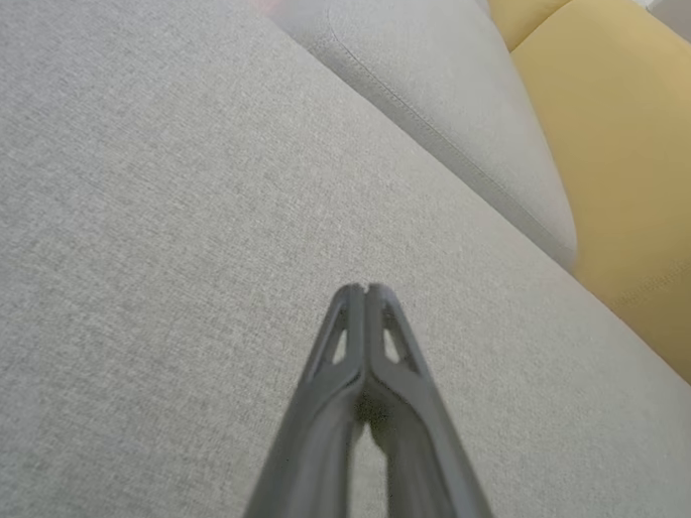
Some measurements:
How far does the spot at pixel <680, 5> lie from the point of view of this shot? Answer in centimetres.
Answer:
It's about 147.9cm away.
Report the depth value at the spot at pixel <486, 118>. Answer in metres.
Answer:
Estimated at 0.715m.
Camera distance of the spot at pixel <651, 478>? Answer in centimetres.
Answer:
35.1cm or so.
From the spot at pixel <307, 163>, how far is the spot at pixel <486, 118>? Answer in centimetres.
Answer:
approx 50.4cm
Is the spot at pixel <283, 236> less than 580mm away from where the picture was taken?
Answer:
yes
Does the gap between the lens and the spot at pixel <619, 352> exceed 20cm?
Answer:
yes
